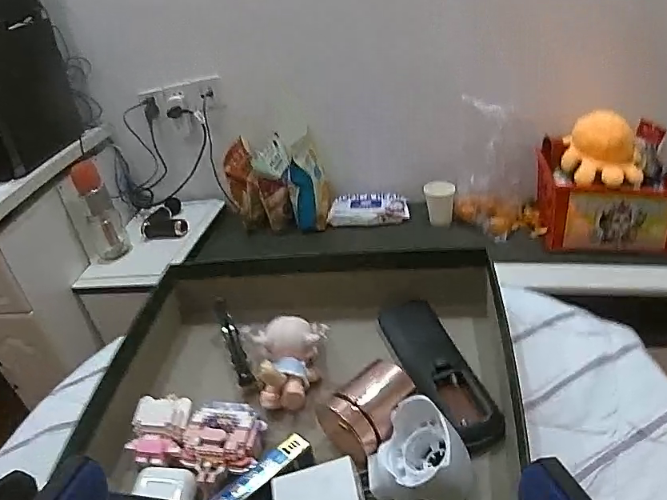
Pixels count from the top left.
(1) Turn the image a quarter turn anticlockwise: which of the orange plush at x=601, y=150 or the copper cylinder at x=352, y=418 is then nearer the left-hand edge?
[A] the copper cylinder [B] the orange plush
Solution: [B]
(2) With pixel rows counted downward from the top edge, which has the larger row number, the copper cylinder at x=352, y=418 or the orange plush?
[A] the orange plush [B] the copper cylinder
Solution: [B]
(3) With only a small cloth at hand, which would be harder to cover completely, the orange plush or the copper cylinder at x=352, y=418?
[A] the orange plush [B] the copper cylinder
Solution: [A]
(4) Would a sticker reading 'bigger of the pair' be misplaced if it went on the copper cylinder at x=352, y=418 rather than the orange plush?
[A] yes [B] no
Solution: [A]
(5) If the copper cylinder at x=352, y=418 is dragged toward the orange plush, which side of the copper cylinder at x=352, y=418 leads, right or left?
[A] left [B] right
Solution: [B]
(6) Were the copper cylinder at x=352, y=418 and the orange plush swapped, would the camera then see the orange plush to the right or left of the copper cylinder at x=352, y=418?
[A] right [B] left
Solution: [B]
